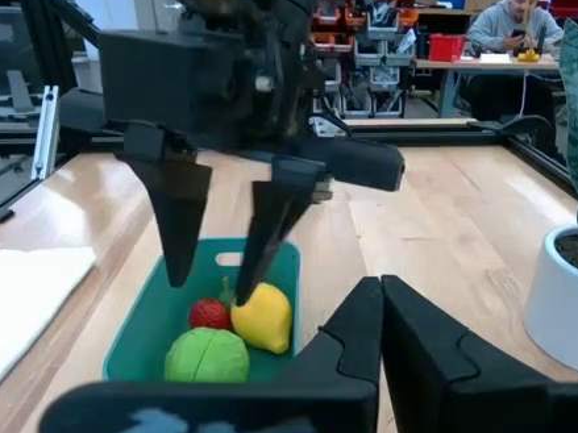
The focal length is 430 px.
Is it pixel [477, 203] or pixel [373, 353] that's farther from the camera?
Pixel [477, 203]

Is it pixel [244, 57] or pixel [120, 280] that's farther from the camera?
Pixel [120, 280]

Is it pixel [400, 295] or pixel [61, 359] that's farther from the camera?
Pixel [61, 359]

What's the camera depth reading for pixel [356, 109]?
104.7 inches

Find the distance between pixel [400, 295] and pixel [477, 203].
19.9 inches

